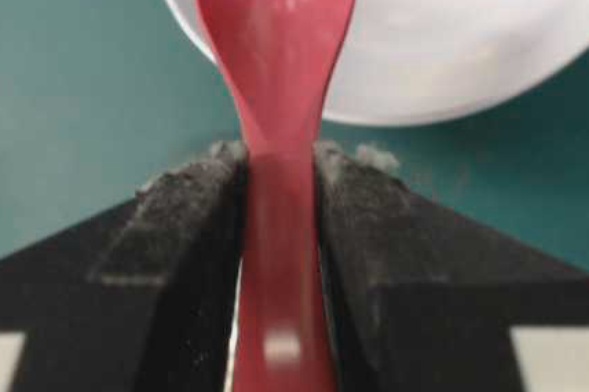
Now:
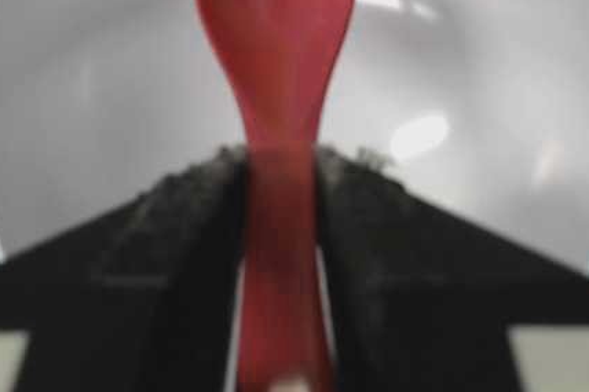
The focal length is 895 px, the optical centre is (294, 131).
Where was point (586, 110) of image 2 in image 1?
out of view
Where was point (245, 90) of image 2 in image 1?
moved
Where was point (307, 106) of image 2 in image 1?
moved
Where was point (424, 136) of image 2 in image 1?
out of view
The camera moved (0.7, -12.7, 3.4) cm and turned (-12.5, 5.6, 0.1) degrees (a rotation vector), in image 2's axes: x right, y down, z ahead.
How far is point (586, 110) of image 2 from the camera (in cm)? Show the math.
Same point in image 1: out of view, so can't triangulate
Depth ≈ 20.2 cm
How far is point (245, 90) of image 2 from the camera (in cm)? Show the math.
Same point in image 1: it moved, so can't triangulate
Depth ≈ 17.2 cm
